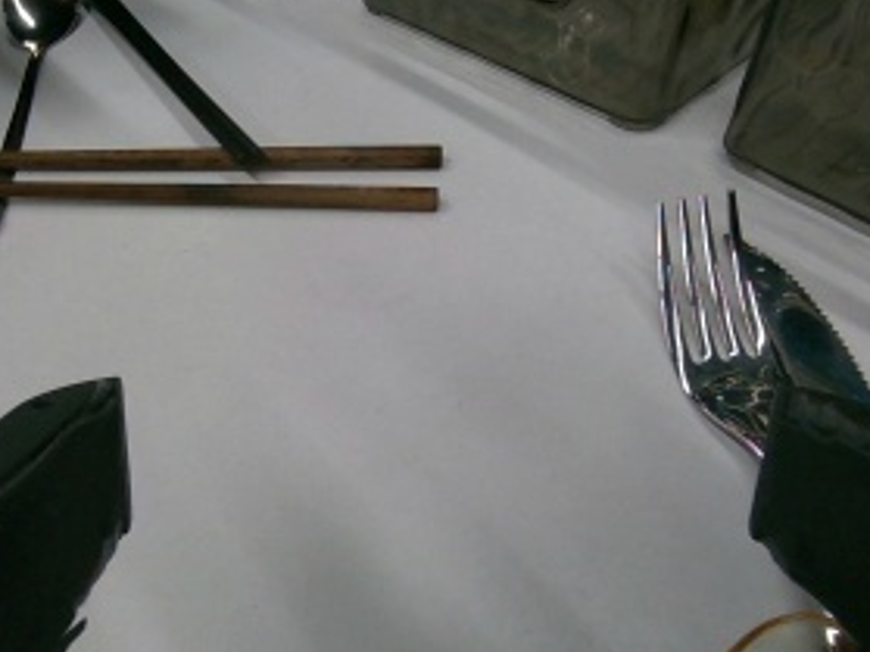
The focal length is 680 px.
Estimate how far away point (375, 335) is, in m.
0.183
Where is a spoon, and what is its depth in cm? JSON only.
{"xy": [42, 17], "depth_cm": 31.7}
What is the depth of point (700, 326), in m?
0.169
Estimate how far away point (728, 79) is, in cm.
22.5
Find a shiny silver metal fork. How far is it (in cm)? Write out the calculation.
Position in the image: (721, 354)
Endpoints: (669, 341), (759, 317)
Size in pixels = √((759 − 669)² + (341 − 317)²) = 93 px
Real size ≈ 2.3 cm
Distance from the camera = focal length × real size ÷ size in pixels = 680 × 2.3 ÷ 93 = 16.8 cm
